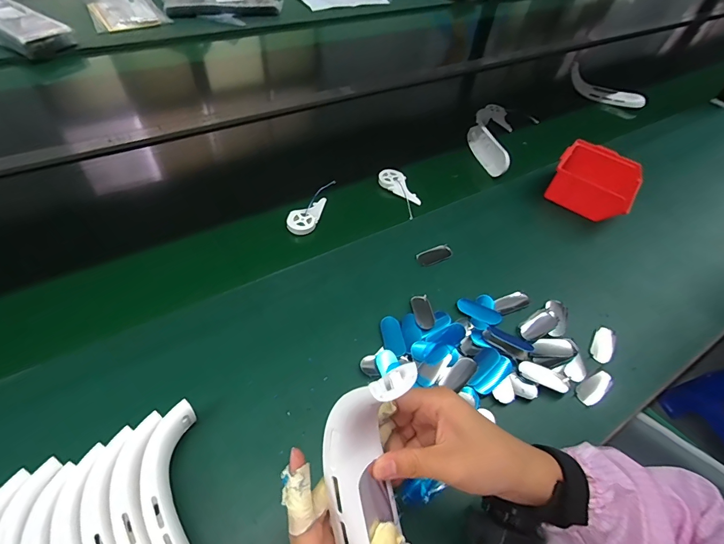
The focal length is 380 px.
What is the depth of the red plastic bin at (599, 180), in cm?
68.2
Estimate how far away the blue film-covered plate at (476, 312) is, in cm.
51.5
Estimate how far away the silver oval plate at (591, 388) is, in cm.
46.4
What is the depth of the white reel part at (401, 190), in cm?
67.8
